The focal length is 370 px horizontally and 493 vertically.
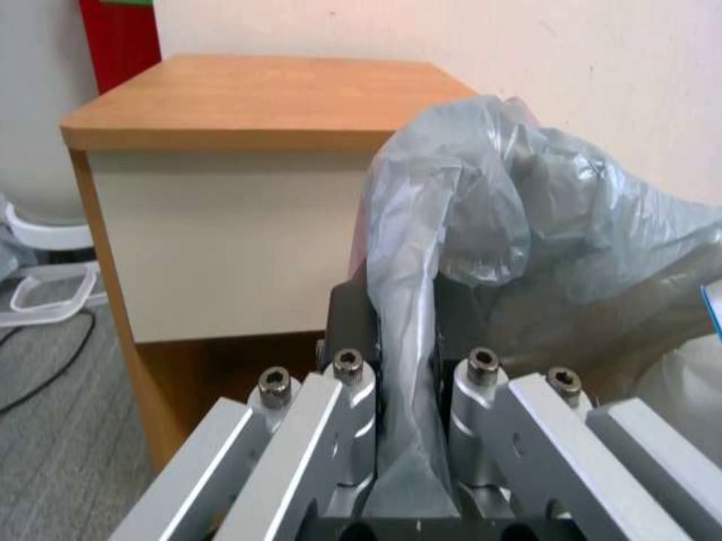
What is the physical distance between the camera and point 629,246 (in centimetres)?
14.0

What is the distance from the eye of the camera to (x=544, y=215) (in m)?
0.137

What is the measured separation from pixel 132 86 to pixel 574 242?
409 mm

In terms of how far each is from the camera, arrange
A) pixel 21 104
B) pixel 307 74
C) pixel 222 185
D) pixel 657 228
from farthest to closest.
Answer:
pixel 21 104 → pixel 307 74 → pixel 222 185 → pixel 657 228

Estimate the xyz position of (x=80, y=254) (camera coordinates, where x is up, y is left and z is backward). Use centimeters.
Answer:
(2.9, 70.6, -91.3)

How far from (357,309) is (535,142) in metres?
0.080

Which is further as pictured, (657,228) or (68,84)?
(68,84)

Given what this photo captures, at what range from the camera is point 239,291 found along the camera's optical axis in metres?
0.355

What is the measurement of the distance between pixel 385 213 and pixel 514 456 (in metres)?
0.064

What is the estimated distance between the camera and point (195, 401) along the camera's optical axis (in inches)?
21.48

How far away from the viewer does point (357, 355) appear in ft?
0.304

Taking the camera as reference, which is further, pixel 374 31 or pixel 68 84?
pixel 68 84

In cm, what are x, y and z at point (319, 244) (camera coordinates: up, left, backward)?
(1.8, 3.9, -34.7)

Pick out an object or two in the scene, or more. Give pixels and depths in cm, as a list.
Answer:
- bag (495, 211): 12.7 cm
- table (247, 98): 35.1 cm

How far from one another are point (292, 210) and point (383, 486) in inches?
10.02

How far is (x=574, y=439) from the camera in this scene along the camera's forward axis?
0.218ft

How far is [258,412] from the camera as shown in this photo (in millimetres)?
89

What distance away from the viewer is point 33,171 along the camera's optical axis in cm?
80.8
